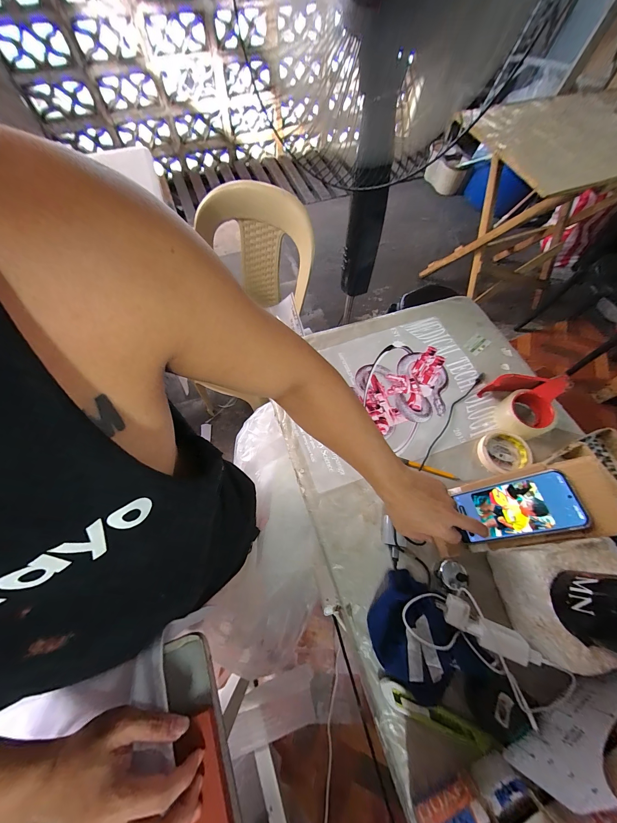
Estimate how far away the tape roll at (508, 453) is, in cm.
56.1
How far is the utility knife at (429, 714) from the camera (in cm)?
39.1
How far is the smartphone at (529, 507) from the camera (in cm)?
42.4
